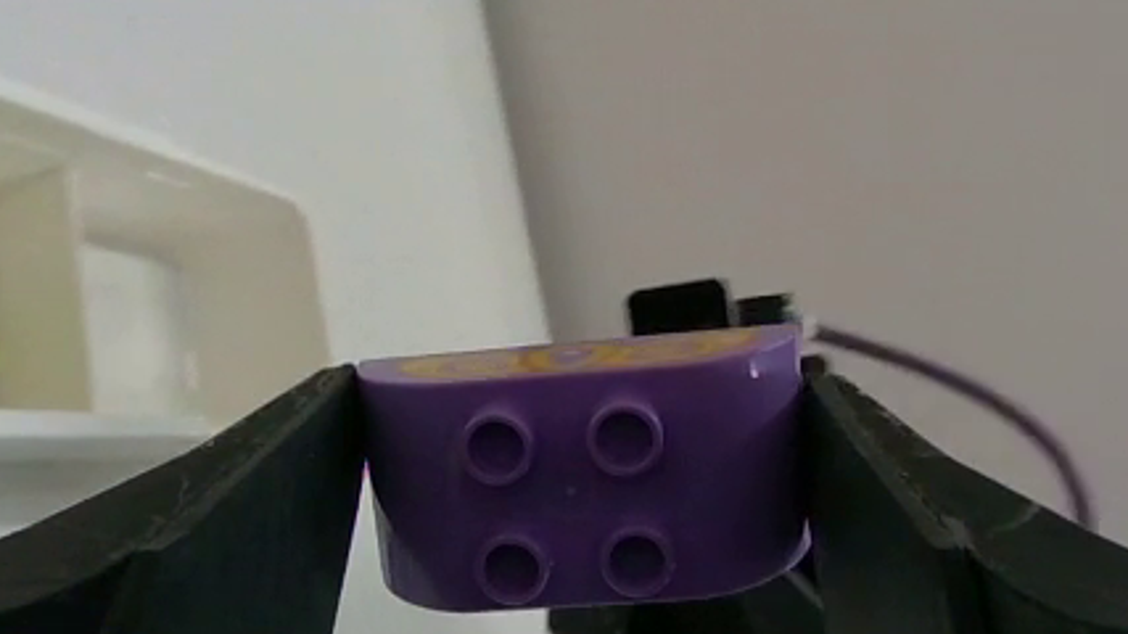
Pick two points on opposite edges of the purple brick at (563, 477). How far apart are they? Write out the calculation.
Physical size ~ 5.4 cm
Opposite edges: (375, 496), (798, 455)
Apparent size = sqrt((798 - 375)**2 + (496 - 455)**2) = 425 px
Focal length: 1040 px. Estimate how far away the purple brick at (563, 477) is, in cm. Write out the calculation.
Distance = focal length * physical size / apparent size = 1040 * 5.4 / 425 = 13.2 cm
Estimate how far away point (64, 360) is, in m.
0.309
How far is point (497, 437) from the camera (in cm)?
12.7
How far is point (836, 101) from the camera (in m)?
0.852
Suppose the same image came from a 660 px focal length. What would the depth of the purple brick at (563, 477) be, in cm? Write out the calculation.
Distance = focal length * physical size / apparent size = 660 * 5.4 / 425 = 8.4 cm
